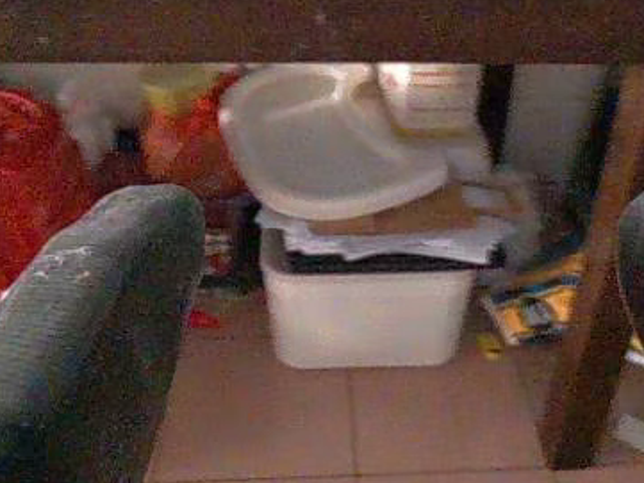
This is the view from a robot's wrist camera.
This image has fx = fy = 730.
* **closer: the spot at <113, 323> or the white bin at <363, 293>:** The spot at <113, 323>.
